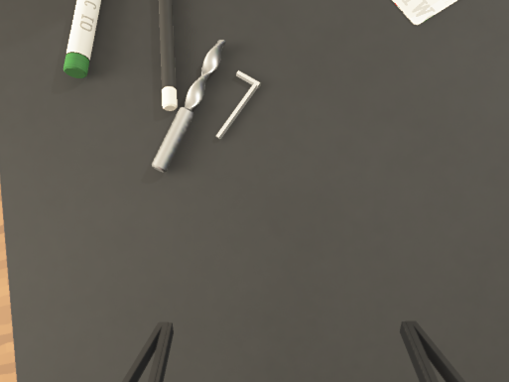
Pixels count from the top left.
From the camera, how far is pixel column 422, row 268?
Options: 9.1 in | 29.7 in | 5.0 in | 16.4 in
9.1 in
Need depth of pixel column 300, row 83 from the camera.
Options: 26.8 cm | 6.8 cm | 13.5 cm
26.8 cm
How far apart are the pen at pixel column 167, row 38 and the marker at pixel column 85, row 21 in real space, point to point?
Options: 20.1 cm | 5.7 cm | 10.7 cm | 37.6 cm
5.7 cm
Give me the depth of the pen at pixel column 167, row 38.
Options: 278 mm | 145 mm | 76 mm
278 mm
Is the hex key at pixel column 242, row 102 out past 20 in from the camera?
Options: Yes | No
No
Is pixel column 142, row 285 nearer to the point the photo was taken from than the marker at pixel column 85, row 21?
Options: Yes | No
Yes
